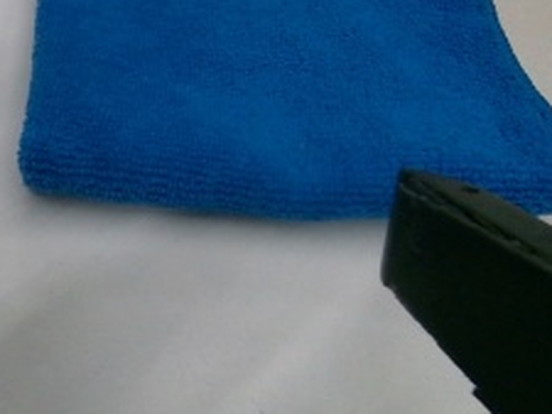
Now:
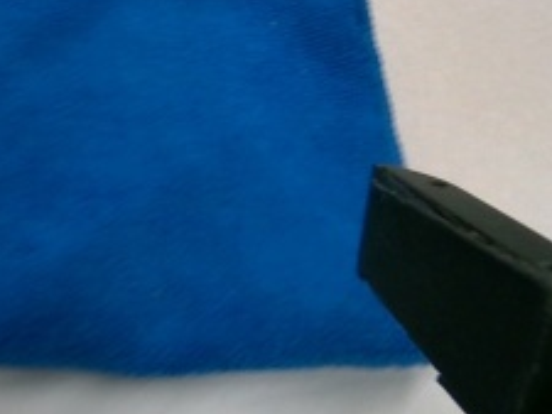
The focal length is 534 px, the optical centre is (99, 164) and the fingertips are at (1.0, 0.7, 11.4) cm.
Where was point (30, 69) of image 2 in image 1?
out of view
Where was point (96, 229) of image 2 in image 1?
[237, 92]
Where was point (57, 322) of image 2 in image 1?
[215, 160]
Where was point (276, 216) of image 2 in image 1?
[400, 90]
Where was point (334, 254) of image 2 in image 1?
[461, 119]
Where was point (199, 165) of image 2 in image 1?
[322, 50]
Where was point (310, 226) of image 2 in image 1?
[433, 98]
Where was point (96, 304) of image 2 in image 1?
[249, 149]
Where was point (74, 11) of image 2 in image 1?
out of view
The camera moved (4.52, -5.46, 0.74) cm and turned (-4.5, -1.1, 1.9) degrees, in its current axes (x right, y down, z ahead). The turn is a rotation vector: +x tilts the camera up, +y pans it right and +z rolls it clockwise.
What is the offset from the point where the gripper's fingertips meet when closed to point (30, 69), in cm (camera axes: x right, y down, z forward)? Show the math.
Same point in image 1: out of view, so can't triangulate
Depth by eye ≈ 17.7 cm
Right of the camera = (x - centre x) · depth / focal length = (30 - 99) · 17.7 / 534 = -2.3 cm
Down from the camera = (y - centre y) · depth / focal length = (69 - 164) · 17.7 / 534 = -3.1 cm
Offset = (right, down, depth) - fingertips = (-2.3, -3.1, 17.7) - (1.0, 0.7, 11.4) = (-3.3, -3.8, 6.3) cm
If I closed now, would that point be between the fingertips? no
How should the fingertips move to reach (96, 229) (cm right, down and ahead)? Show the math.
Same point in image 1: (237, 92)
Lens distortion: small
Without the rotation = (237, 92) rotated by (4.5, 1.1, -1.9) degrees = (247, 43)
Disparity in y = 43 - 229 = -186 px
Pixels from centre = 43 - 164 = -121 px
Depth = (focal length · move down - pixels from centre · move ahead) / disparity = (534 · (-5.46) - (-121) · 0.74) / (-186) = (-2915.64 - (-89.54)) / (-186) = -2826.1 / (-186) = 15.2 cm
Right of the camera = (x - centre x) · depth / focal length = (96 - 99) · 15.2 / 534 = -0.1 cm
Down from the camera = (y - centre y) · depth / focal length = (229 - 164) · 15.2 / 534 = 1.9 cm
Offset = (right, down, depth) - fingertips = (-0.1, 1.9, 15.2) - (1.0, 0.7, 11.4) = (-1.1, 1.2, 3.8) cm
If I closed now, would that point be between the fingertips? no
